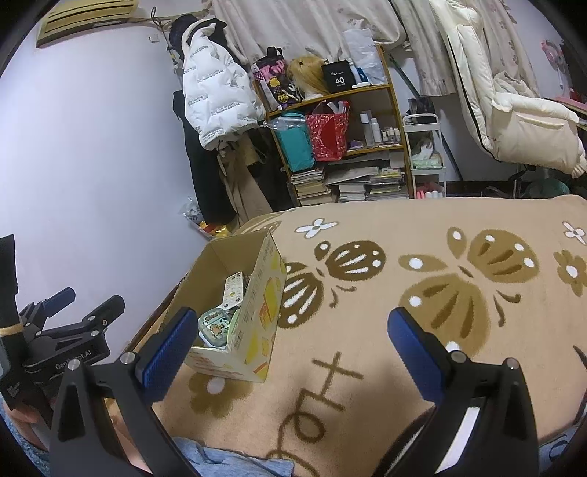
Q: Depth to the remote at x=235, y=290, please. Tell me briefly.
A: Roughly 40.4 cm.
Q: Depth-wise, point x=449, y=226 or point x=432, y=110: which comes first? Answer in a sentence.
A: Point x=449, y=226 is nearer the lens.
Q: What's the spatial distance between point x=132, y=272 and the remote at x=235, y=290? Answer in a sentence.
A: The distance is about 98.4 cm.
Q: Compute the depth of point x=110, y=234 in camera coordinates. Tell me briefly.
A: Maybe 89.2 cm.
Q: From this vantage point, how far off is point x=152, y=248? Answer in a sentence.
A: That's 112.0 cm.
